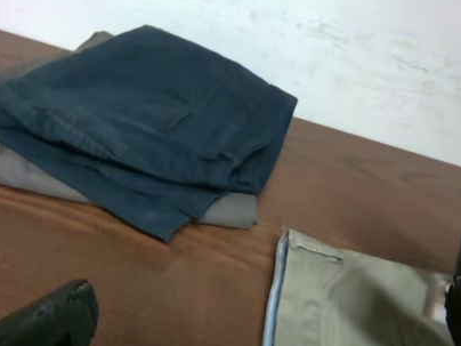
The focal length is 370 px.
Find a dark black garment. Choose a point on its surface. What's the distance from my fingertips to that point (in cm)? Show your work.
Where the fingertips would meet: at (269, 297), depth: about 9.5 cm
Dark black garment: at (145, 119), depth: about 39.5 cm
Forward = object depth - fingertip depth = 39.5 - 9.5 = 30.0 cm
Right of the fingertips: about -13.5 cm
Down from the fingertips: about -8.4 cm
Distance = sqrt(forward^2 + right^2 + down^2) = sqrt(30.0^2 + (-13.5)^2 + (-8.4)^2) = 34.0 cm
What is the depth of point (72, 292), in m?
0.086
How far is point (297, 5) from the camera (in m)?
0.529
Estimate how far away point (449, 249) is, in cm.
44.2
